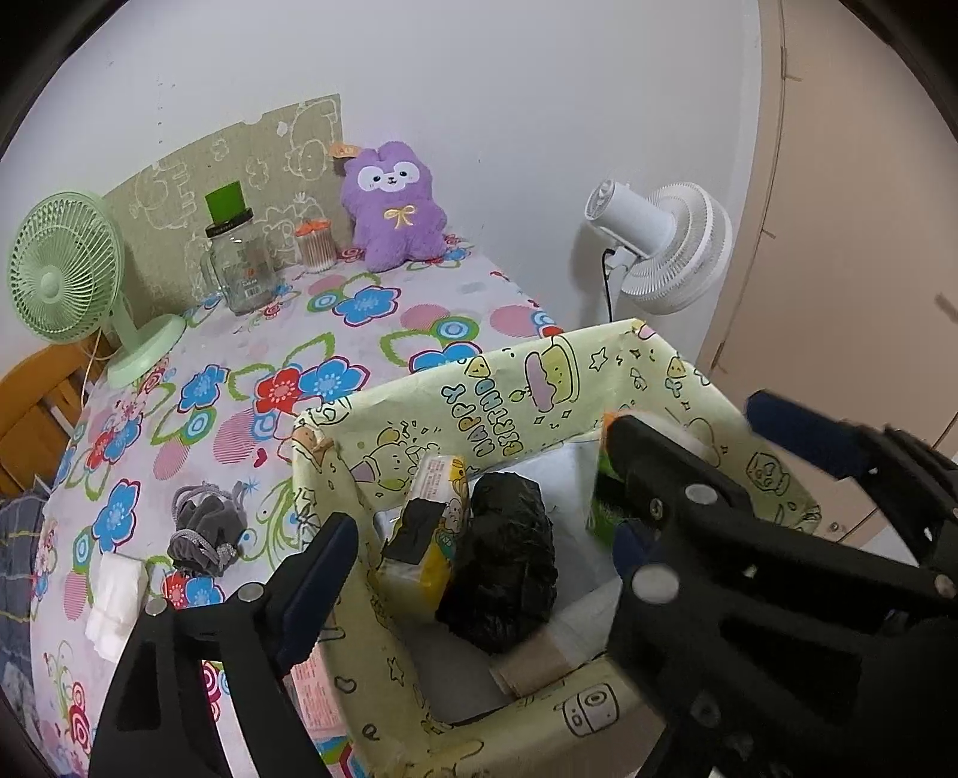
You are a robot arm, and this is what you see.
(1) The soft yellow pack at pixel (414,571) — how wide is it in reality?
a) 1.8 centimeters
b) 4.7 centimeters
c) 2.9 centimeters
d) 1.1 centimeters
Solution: c
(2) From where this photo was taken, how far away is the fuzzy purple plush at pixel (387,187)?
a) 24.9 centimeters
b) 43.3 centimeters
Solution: b
